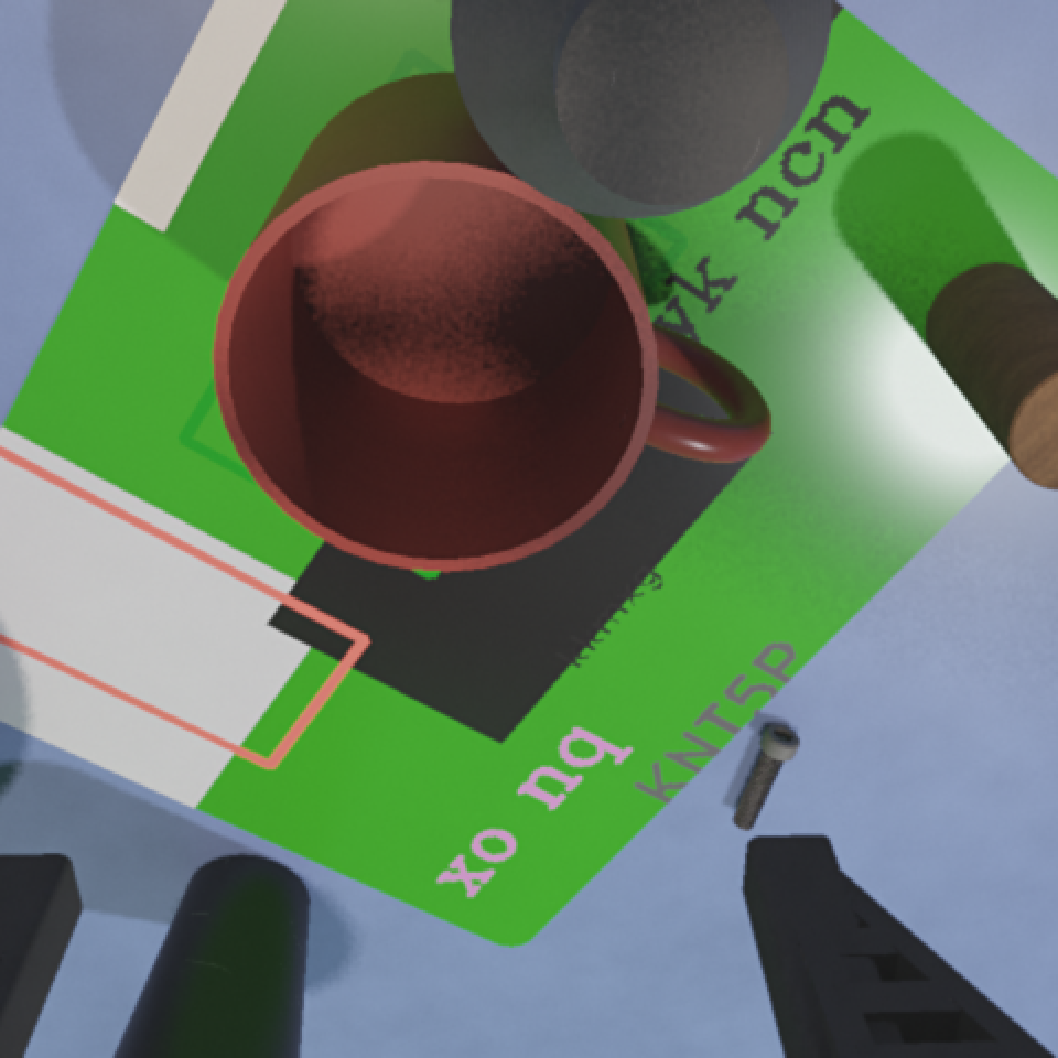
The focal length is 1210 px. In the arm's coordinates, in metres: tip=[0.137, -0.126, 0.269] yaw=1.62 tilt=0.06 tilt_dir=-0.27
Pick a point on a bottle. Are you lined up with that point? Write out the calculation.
Bottle: at (638, 93)
Spot straight below the gripper: (474, 221)
Gap right in the picture ≈ 0.027 m
Gap up in the picture ≈ 0.062 m
Picture right, in the arm's axes = (cos(yaw), sin(yaw)) = (cos(1.62), sin(1.62)) = (-0.049, 0.999)
Picture up, in the arm's axes = (-sin(yaw), cos(yaw)) = (-0.999, -0.049)
Move = gap right × picture right + gap up × picture up = 0.027 × (-0.049, 0.999) + 0.062 × (-0.999, -0.049) = (-0.063, 0.024) m
Target = tip + move = (0.137, -0.126) + (-0.063, 0.024) = (0.074, -0.102) m
Distance to move = √((-0.063)² + 0.024²) = 0.067 m
Lined up (within 0.02 m)? 0.067 ≥ 0.02, so no
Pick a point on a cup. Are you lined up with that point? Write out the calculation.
Cup: at (228, 968)
Spot straight below the gripper: (474, 221)
Gap right in the picture ≈ -0.085 m
Gap up in the picture ≈ -0.227 m
Picture right, in the arm's axes = (cos(yaw), sin(yaw)) = (cos(1.62), sin(1.62)) = (-0.049, 0.999)
Picture up, in the arm's axes = (-sin(yaw), cos(yaw)) = (-0.999, -0.049)
Move = gap right × picture right + gap up × picture up = -0.085 × (-0.049, 0.999) + (-0.227) × (-0.999, -0.049) = (0.231, -0.074) m
Target = tip + move = (0.137, -0.126) + (0.231, -0.074) = (0.368, -0.200) m
Distance to move = √(0.231² + (-0.074)²) = 0.243 m
Lined up (within 0.02 m)? 0.243 ≥ 0.02, so no
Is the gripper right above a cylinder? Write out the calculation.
Cylinder: at (1039, 378)
Spot straight below the gripper: (474, 221)
Gap right in the picture ≈ 0.127 m
Gap up in the picture ≈ -0.018 m
Picture right, in the arm's axes = (cos(yaw), sin(yaw)) = (cos(1.62), sin(1.62)) = (-0.049, 0.999)
Picture up, in the arm's axes = (-sin(yaw), cos(yaw)) = (-0.999, -0.049)
Move = gap right × picture right + gap up × picture up = 0.127 × (-0.049, 0.999) + (-0.018) × (-0.999, -0.049) = (0.012, 0.128) m
Target = tip + move = (0.137, -0.126) + (0.012, 0.128) = (0.149, 0.002) m
Distance to move = √(0.012² + 0.128²) = 0.129 m
Lined up (within 0.02 m)? 0.129 ≥ 0.02, so no
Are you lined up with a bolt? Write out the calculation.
Bolt: at (765, 772)
Spot straight below the gripper: (474, 221)
Gap right in the picture ≈ 0.092 m
Gap up in the picture ≈ -0.187 m
Picture right, in the arm's axes = (cos(yaw), sin(yaw)) = (cos(1.62), sin(1.62)) = (-0.049, 0.999)
Picture up, in the arm's axes = (-sin(yaw), cos(yaw)) = (-0.999, -0.049)
Move = gap right × picture right + gap up × picture up = 0.092 × (-0.049, 0.999) + (-0.187) × (-0.999, -0.049) = (0.182, 0.101) m
Target = tip + move = (0.137, -0.126) + (0.182, 0.101) = (0.319, -0.025) m
Distance to move = √(0.182² + 0.101²) = 0.208 m
Lined up (within 0.02 m)? 0.208 ≥ 0.02, so no
